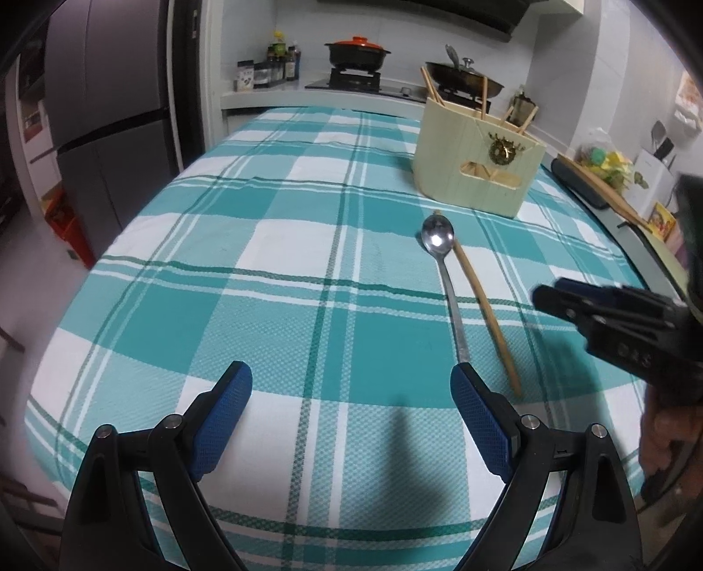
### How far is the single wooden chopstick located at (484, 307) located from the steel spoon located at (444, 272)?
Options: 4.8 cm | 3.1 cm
4.8 cm

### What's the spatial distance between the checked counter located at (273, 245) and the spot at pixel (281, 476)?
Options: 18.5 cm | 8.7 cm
18.5 cm

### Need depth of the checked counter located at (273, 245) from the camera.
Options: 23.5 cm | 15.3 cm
23.5 cm

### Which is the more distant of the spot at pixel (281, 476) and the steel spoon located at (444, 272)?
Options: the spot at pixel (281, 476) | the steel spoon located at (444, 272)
the steel spoon located at (444, 272)

